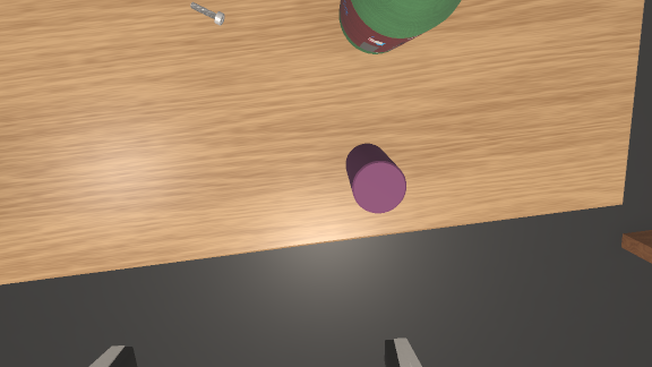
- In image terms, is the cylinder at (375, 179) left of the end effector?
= No.
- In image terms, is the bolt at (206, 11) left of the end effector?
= Yes.
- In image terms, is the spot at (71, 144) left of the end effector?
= Yes.
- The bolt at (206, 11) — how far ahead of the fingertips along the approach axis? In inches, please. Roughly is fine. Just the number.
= 7
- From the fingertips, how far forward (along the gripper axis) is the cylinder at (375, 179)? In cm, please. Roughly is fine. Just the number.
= 12
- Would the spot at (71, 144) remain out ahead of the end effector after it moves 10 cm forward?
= Yes.
